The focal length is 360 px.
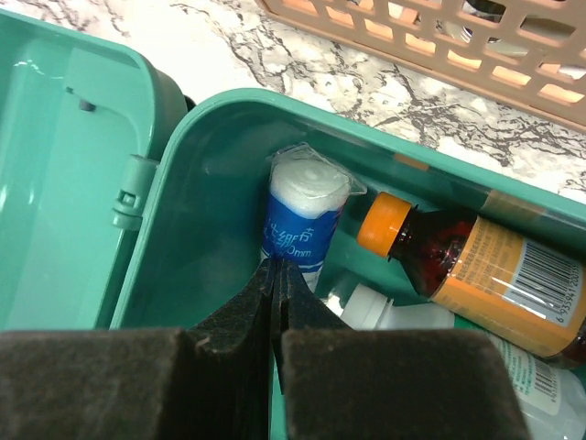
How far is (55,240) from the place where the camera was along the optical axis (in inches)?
6.68

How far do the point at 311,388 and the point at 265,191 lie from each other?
0.119m

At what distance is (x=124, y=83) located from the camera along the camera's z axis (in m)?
0.126

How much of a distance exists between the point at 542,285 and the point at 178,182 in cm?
13.5

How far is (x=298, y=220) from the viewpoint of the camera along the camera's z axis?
0.134 meters

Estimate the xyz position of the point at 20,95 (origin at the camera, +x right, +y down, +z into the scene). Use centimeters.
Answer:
(-14.2, -6.5, 18.4)

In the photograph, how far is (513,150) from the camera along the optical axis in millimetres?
174

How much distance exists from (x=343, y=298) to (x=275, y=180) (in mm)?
95

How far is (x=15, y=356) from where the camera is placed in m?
0.033

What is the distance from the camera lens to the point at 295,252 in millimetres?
142

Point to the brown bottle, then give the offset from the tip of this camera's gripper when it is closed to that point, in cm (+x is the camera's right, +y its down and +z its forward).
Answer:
(476, 258), offset (7.8, -0.4, -0.9)

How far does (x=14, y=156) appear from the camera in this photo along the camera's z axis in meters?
0.188

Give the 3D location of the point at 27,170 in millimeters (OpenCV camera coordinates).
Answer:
(-138, -26, 184)

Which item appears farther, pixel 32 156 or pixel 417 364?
pixel 32 156

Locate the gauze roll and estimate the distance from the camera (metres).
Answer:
(307, 215), 0.133 metres

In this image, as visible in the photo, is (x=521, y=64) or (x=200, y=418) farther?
(x=521, y=64)

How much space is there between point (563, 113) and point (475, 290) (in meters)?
0.090

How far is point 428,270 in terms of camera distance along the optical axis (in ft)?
0.496

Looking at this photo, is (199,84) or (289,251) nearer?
(289,251)
